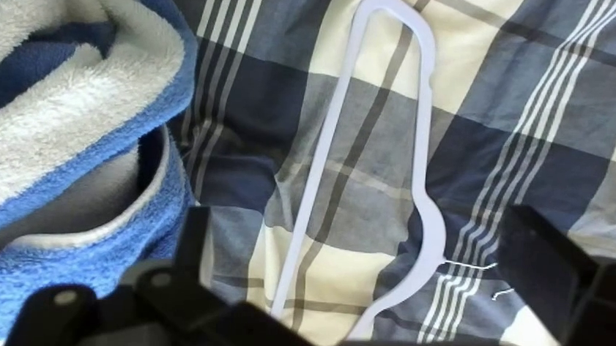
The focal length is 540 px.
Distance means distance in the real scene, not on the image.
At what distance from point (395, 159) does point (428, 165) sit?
1.27 inches

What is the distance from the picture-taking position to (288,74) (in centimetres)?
40.8

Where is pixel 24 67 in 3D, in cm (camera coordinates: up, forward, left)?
(5.2, 25.2, 14.0)

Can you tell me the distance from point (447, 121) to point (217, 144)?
7.44 inches

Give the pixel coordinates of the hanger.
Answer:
(431,227)

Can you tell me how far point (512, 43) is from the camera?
1.410 feet

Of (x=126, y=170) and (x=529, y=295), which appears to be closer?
(x=529, y=295)

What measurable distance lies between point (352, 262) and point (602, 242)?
242 mm

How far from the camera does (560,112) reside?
1.535 feet

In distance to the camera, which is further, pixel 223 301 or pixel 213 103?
pixel 213 103

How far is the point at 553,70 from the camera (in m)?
0.45

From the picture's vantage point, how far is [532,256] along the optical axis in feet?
0.48

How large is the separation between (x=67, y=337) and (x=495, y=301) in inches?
20.45

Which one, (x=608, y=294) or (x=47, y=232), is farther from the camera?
(x=47, y=232)

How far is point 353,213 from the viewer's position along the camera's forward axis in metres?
0.48

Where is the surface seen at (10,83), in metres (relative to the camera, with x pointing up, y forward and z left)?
(0.044, 0.251, 0.146)

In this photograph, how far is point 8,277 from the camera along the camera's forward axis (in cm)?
25.3

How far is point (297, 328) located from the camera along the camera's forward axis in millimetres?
528
